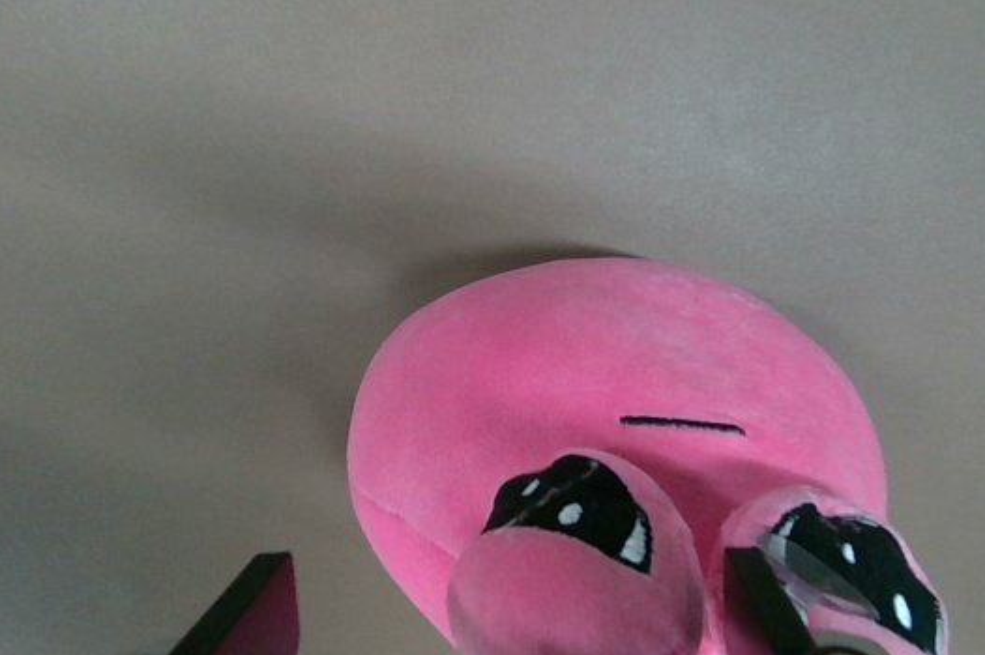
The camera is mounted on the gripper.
(1) In the wrist view, how should the gripper be shifted to sit in line with the toy at pixel 613,388, in cm?
Solution: 2.7 cm to the right; 2.9 cm up
(2) Please report the distance between the fingertips and the bulging black eye at pixel 851,562. Use cm.
Solution: approximately 7.3 cm
(3) Along the direction of approach, how far does the toy at pixel 613,388 lie ahead of the tips, in cm?
Solution: approximately 4.4 cm
